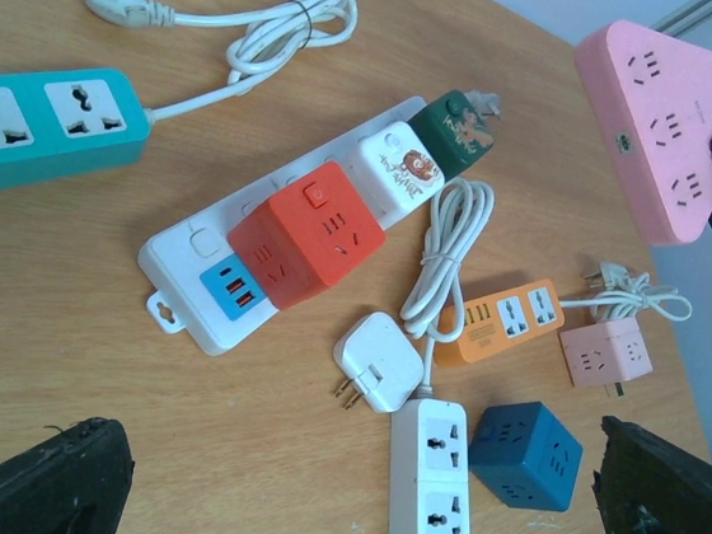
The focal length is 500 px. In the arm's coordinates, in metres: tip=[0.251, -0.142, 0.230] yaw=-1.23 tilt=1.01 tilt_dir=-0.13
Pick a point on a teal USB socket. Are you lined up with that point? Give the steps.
Teal USB socket: pixel (26, 126)
Spot straight below the gripper: (114, 467)
Gap right in the picture ≈ -0.082 m
Gap up in the picture ≈ 0.164 m
Picture right, in the arm's axes = (cos(yaw), sin(yaw)) = (cos(-1.23), sin(-1.23)) = (0.334, -0.942)
Picture up, in the arm's axes = (-sin(yaw), cos(yaw)) = (0.942, 0.334)
Move = gap right · picture right + gap up · picture up = -0.082 · (0.334, -0.942) + 0.164 · (0.942, 0.334) = (0.127, 0.132) m
Goal = tip + move = (0.251, -0.142) + (0.127, 0.132) = (0.378, -0.010) m
Length of the move = √(0.127² + 0.132²) = 0.183 m
Lined up (within 0.02 m)? 0.183 ≥ 0.02, so no
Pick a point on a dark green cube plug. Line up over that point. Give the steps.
Dark green cube plug: pixel (450, 126)
Spot straight below the gripper: (114, 467)
Gap right in the picture ≈ 0.171 m
Gap up in the picture ≈ 0.244 m
Picture right, in the arm's axes = (cos(yaw), sin(yaw)) = (cos(-1.23), sin(-1.23)) = (0.334, -0.942)
Picture up, in the arm's axes = (-sin(yaw), cos(yaw)) = (0.942, 0.334)
Move = gap right · picture right + gap up · picture up = 0.171 · (0.334, -0.942) + 0.244 · (0.942, 0.334) = (0.287, -0.080) m
Goal = tip + move = (0.251, -0.142) + (0.287, -0.080) = (0.538, -0.222) m
Length of the move = √(0.287² + (-0.080)²) = 0.298 m
Lined up already (within 0.02 m)? 0.298 ≥ 0.02, so no
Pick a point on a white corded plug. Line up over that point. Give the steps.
White corded plug: pixel (382, 365)
Spot straight below the gripper: (114, 467)
Gap right in the picture ≈ 0.164 m
Gap up in the picture ≈ 0.074 m
Picture right, in the arm's axes = (cos(yaw), sin(yaw)) = (cos(-1.23), sin(-1.23)) = (0.334, -0.942)
Picture up, in the arm's axes = (-sin(yaw), cos(yaw)) = (0.942, 0.334)
Move = gap right · picture right + gap up · picture up = 0.164 · (0.334, -0.942) + 0.074 · (0.942, 0.334) = (0.124, -0.130) m
Goal = tip + move = (0.251, -0.142) + (0.124, -0.130) = (0.375, -0.272) m
Length of the move = √(0.124² + (-0.130)²) = 0.180 m
Lined up already (within 0.02 m)? 0.180 ≥ 0.02, so no
